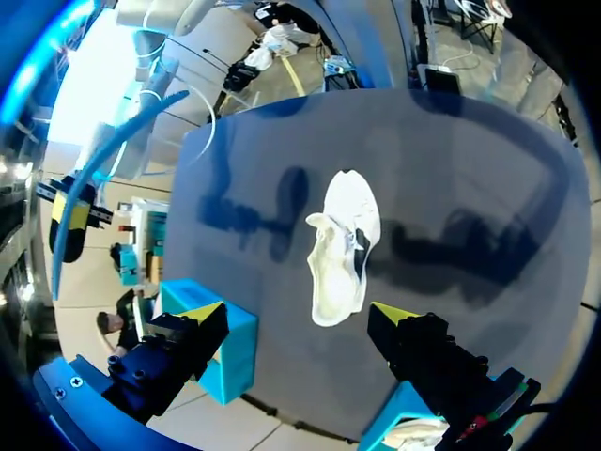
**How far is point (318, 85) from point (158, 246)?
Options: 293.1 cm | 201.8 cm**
201.8 cm

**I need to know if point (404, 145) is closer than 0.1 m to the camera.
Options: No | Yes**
No

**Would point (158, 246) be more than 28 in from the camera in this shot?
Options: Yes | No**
Yes

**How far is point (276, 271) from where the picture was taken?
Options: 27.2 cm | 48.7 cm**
48.7 cm

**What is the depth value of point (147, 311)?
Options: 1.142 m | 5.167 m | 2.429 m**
1.142 m

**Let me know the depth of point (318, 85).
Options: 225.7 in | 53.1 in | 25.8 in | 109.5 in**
53.1 in

